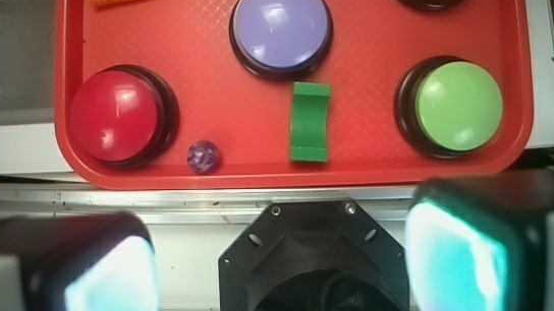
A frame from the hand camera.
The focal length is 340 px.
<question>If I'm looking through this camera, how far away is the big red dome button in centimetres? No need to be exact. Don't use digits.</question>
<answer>twenty-five centimetres</answer>
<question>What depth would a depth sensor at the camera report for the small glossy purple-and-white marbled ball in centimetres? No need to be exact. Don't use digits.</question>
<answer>twenty-six centimetres</answer>
